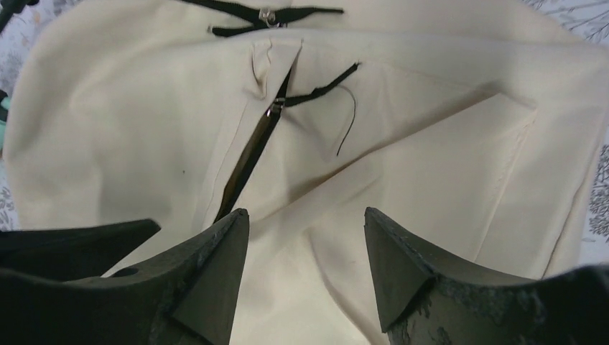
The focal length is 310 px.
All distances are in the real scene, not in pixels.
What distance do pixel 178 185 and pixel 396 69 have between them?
0.182 m

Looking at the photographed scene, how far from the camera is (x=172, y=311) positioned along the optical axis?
0.067 metres

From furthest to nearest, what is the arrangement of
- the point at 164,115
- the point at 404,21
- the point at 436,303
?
the point at 164,115 > the point at 404,21 > the point at 436,303

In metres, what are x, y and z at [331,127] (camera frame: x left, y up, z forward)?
(-0.015, 0.031, 0.201)

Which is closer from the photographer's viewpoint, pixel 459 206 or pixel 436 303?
pixel 436 303

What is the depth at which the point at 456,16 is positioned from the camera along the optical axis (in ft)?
0.650

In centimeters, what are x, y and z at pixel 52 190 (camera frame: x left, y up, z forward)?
(20.8, -1.2, 25.0)

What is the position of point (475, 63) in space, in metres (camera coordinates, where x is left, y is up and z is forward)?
(-0.104, 0.069, 0.190)

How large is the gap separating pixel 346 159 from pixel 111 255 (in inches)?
6.66

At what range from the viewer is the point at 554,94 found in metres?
0.183

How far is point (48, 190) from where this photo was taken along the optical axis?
0.821 feet

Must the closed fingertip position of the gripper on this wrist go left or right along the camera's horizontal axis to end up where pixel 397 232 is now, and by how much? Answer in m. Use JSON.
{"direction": "right", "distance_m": 0.032}

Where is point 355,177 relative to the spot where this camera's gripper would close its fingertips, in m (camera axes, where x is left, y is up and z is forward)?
(-0.031, 0.018, 0.049)

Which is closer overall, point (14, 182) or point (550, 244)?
point (550, 244)

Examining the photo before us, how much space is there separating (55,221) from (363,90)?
267mm

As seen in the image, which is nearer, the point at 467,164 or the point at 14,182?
the point at 467,164

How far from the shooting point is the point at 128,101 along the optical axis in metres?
0.232

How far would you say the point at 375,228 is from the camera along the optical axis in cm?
12.4

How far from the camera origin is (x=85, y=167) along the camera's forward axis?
0.244m

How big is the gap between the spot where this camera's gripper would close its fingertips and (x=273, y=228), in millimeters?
67

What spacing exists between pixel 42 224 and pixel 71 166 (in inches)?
2.24

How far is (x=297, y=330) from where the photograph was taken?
22.1cm

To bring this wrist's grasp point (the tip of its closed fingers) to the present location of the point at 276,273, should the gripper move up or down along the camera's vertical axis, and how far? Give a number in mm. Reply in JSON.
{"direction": "down", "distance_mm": 50}

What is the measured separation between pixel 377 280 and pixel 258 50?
0.536 feet

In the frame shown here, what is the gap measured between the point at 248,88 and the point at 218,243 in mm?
140

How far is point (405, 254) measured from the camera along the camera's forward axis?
0.088 meters

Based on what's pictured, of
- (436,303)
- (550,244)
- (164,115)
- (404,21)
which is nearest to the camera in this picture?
(436,303)
